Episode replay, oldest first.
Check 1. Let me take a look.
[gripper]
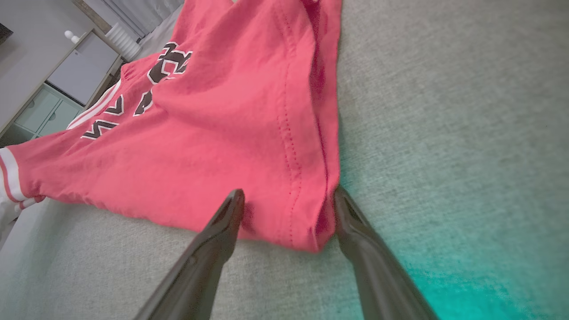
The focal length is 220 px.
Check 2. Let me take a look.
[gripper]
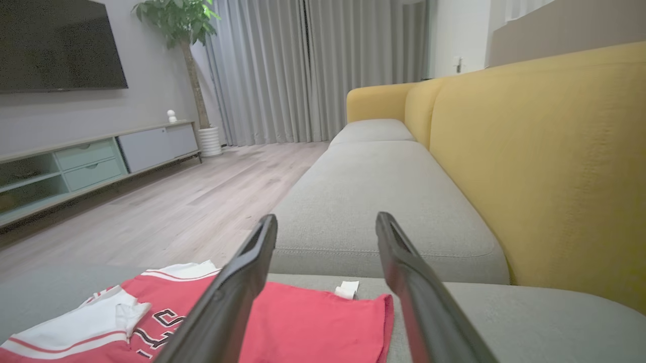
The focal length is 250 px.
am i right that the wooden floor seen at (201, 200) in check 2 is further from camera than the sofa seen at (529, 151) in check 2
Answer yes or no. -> Yes.
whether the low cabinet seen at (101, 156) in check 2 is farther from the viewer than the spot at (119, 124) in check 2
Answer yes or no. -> No.
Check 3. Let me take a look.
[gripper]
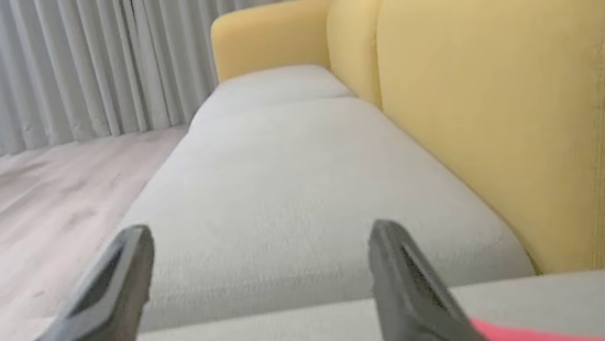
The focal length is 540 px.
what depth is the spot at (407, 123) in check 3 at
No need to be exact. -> 1284 millimetres.
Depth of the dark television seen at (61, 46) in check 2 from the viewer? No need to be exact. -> 1791 millimetres.
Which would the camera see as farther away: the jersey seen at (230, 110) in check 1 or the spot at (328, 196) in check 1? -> The jersey seen at (230, 110) in check 1.
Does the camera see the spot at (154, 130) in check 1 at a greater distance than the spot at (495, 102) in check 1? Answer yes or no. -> Yes.
